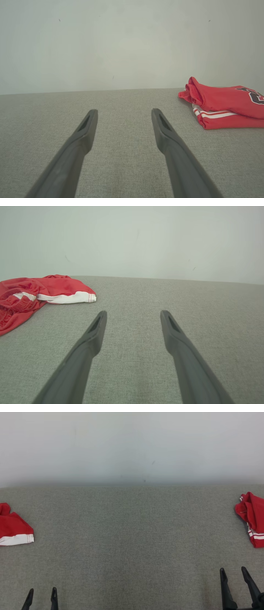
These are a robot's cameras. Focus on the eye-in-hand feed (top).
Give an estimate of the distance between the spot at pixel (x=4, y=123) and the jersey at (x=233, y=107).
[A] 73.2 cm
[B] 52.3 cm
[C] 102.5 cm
[B] 52.3 cm
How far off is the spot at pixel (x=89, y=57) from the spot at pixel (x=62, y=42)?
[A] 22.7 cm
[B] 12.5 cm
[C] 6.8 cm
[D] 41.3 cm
[B] 12.5 cm
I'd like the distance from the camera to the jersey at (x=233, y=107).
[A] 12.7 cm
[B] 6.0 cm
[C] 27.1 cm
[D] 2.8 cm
[C] 27.1 cm
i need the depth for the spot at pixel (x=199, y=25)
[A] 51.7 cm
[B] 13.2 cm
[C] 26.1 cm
[A] 51.7 cm
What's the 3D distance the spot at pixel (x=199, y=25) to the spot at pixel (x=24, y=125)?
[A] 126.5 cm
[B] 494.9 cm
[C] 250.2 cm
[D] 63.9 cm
[D] 63.9 cm
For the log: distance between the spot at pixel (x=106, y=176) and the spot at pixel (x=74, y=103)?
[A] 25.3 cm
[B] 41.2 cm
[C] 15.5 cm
[A] 25.3 cm
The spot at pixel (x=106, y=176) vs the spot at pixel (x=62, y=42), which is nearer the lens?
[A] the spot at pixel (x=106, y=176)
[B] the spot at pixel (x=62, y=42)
[A] the spot at pixel (x=106, y=176)
